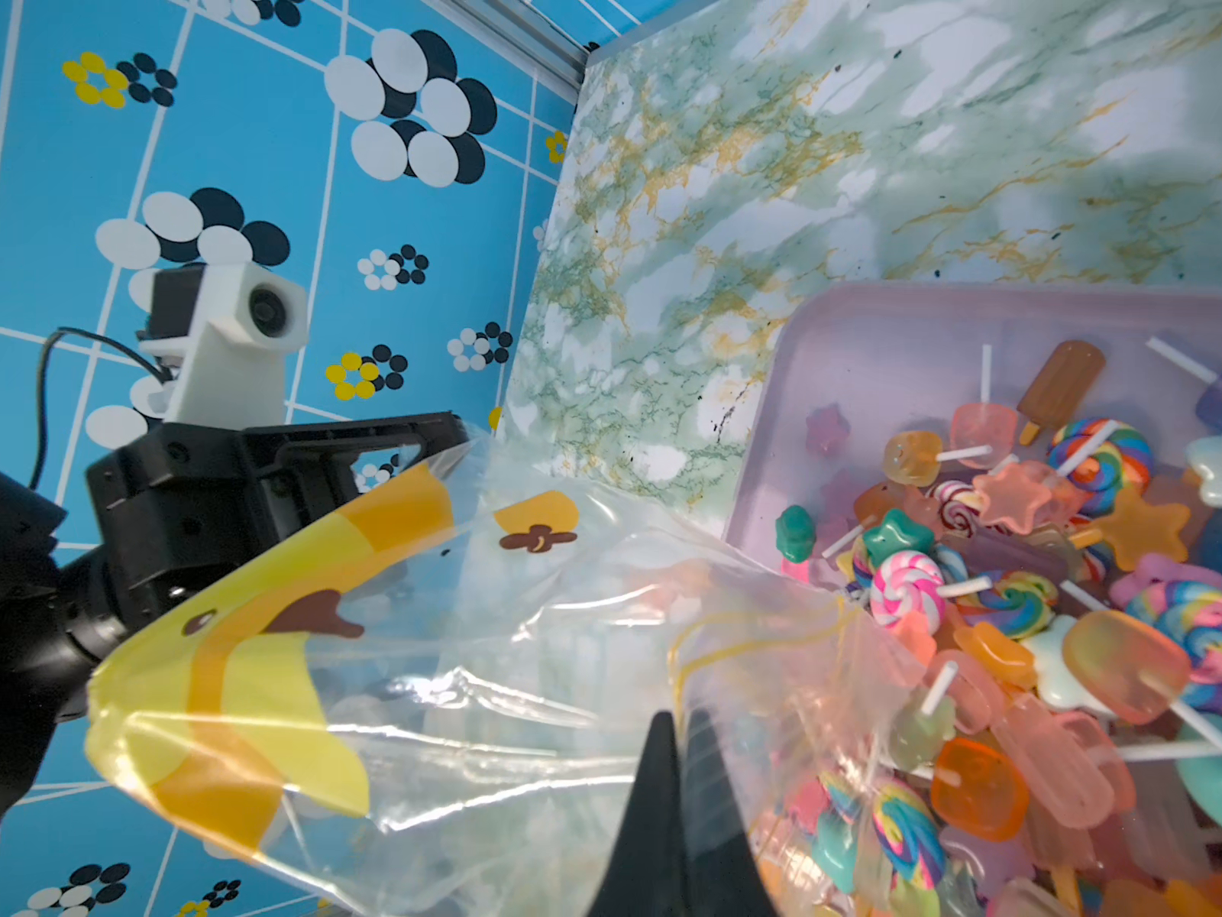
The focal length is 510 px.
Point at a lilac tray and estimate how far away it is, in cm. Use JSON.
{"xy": [881, 345], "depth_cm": 22.7}
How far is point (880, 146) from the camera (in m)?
0.247
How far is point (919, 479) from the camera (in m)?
0.201
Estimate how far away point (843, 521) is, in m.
0.226
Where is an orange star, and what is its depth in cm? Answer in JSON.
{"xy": [1141, 529], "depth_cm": 14.9}
